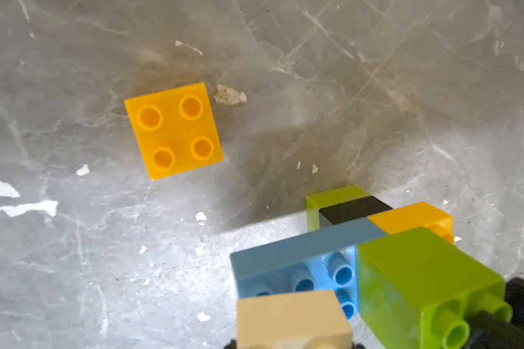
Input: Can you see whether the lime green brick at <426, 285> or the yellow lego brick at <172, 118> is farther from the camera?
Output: The yellow lego brick
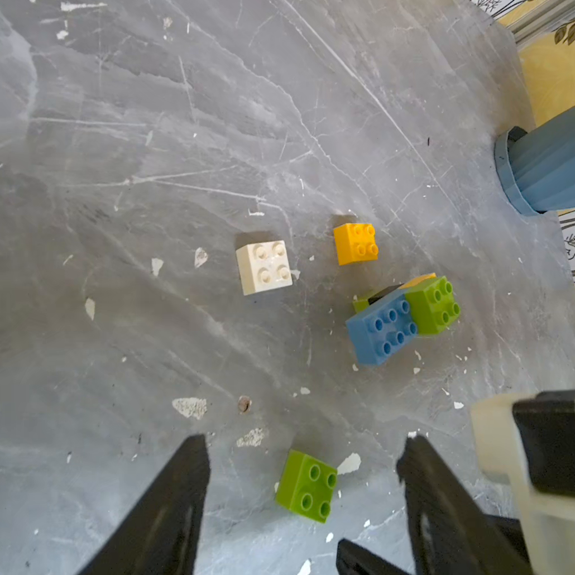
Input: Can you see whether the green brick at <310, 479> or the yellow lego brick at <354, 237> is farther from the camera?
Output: The yellow lego brick
